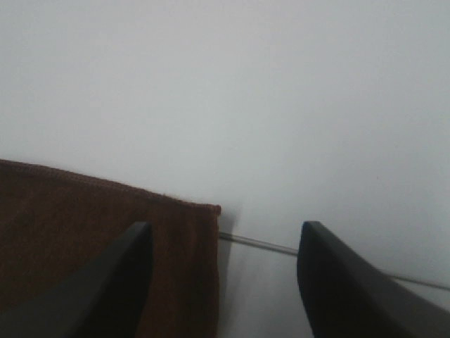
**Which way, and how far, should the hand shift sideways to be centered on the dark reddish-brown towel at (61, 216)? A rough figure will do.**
left by 84 millimetres

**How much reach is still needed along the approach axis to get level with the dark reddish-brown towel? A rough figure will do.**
61 millimetres

